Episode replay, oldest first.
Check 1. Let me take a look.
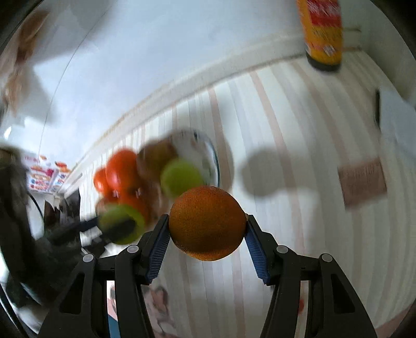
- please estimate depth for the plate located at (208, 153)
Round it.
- 21 cm.
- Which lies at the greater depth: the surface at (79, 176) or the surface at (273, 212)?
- The surface at (79, 176).
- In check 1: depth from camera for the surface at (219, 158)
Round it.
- 23 cm.
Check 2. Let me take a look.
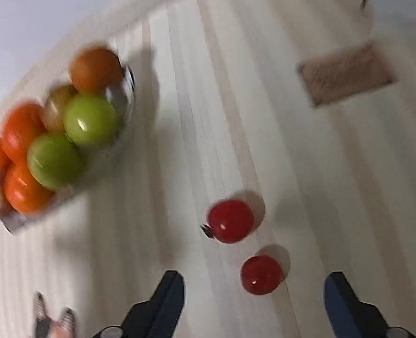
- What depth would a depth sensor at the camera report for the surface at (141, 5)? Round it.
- 35 cm.
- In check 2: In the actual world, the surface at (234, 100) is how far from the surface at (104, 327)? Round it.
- 24 cm.
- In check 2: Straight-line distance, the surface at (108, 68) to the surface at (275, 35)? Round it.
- 16 cm.
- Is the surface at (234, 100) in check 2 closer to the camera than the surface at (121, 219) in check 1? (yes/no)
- No.
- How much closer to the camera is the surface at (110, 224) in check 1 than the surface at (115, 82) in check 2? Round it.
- 14 cm.
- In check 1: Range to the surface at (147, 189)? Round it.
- 28 cm.
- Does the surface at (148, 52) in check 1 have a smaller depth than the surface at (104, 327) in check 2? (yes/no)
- Yes.
